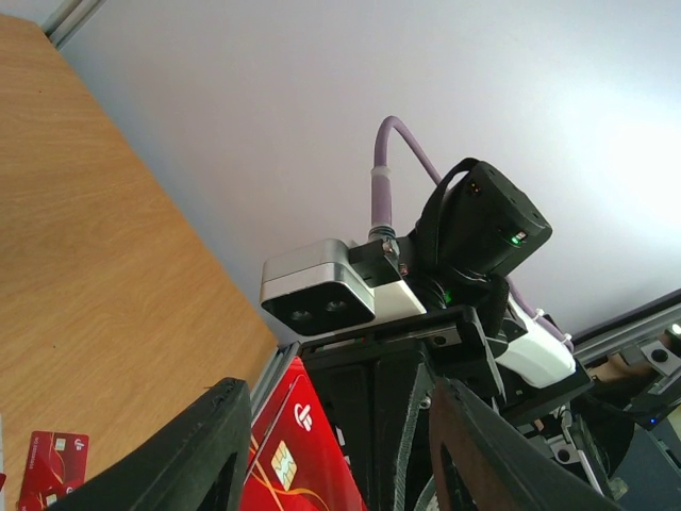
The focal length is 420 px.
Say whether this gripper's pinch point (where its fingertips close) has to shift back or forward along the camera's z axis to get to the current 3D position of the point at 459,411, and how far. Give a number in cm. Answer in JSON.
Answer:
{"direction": "back", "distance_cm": 1.8}

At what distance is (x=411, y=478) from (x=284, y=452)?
0.100m

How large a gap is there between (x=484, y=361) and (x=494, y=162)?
565 mm

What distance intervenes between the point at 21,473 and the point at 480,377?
0.402 metres

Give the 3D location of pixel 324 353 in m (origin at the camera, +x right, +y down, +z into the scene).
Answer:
(-0.007, 0.054, 0.223)

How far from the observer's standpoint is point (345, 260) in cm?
17.6

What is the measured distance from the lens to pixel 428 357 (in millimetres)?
201

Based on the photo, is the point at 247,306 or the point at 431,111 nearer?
the point at 431,111

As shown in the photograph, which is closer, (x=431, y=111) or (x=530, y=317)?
(x=530, y=317)

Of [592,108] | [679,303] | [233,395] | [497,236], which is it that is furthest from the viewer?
[679,303]

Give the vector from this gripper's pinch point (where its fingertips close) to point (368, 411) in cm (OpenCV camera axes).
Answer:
(1.4, 3.7, 9.1)

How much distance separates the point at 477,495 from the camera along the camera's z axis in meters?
0.069

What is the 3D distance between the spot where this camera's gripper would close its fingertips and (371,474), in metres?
0.092

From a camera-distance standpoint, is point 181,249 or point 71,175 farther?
point 181,249

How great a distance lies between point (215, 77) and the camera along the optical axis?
0.720m

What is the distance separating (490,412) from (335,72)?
27.40 inches

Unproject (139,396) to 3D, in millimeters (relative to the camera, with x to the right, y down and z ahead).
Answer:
(-237, 173, 497)

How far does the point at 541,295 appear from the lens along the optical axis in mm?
760

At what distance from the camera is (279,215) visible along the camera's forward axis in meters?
0.783

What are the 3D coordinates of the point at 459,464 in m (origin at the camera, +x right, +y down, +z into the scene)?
(0.023, 0.040, 0.079)

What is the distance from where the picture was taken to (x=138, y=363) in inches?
20.48

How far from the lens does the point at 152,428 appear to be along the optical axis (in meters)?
0.490

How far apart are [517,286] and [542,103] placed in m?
0.316

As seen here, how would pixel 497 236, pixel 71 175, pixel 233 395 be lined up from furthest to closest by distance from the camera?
pixel 71 175, pixel 497 236, pixel 233 395

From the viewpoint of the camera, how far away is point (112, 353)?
497 millimetres

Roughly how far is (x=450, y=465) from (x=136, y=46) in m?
0.846

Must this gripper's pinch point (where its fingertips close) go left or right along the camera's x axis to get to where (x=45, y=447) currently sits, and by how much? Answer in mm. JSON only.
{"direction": "left", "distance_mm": 274}
